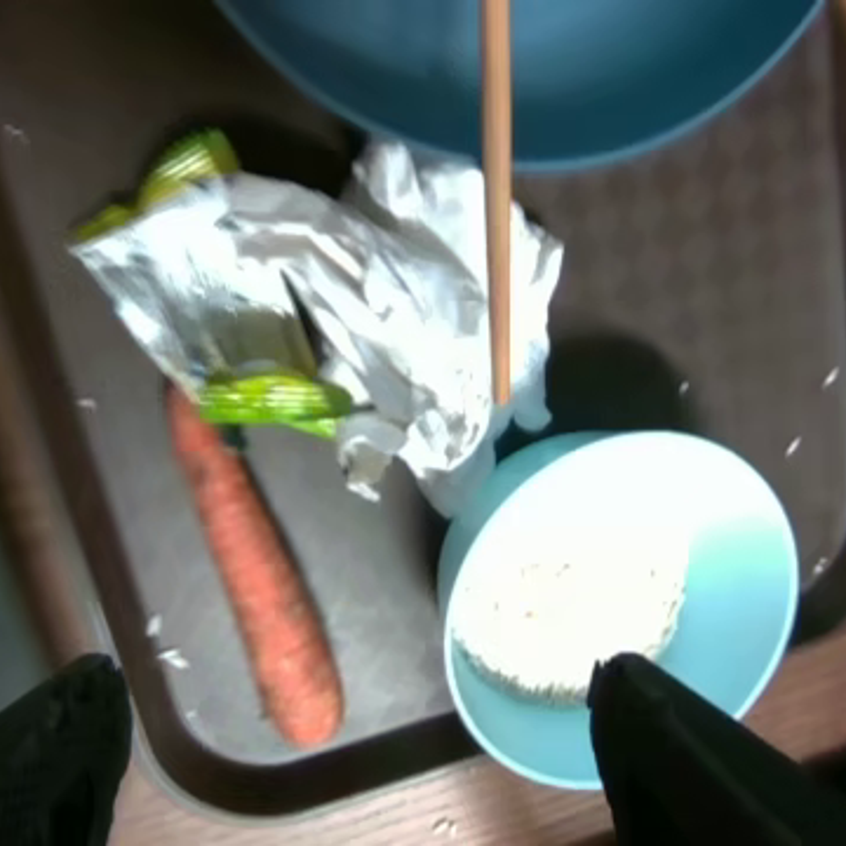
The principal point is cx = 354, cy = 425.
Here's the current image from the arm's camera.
1. Estimate the position of the light-blue cup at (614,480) with respect to the gripper's fingertips: three numbers x, y, z in centimetres, camera axes x right, y down, z forward.
(8.7, -1.5, 15.9)
2. Quick one: the carrot relative to the gripper fingertips, in centimetres, axes x right, y down, z forward?
(-2.1, 3.4, 14.5)
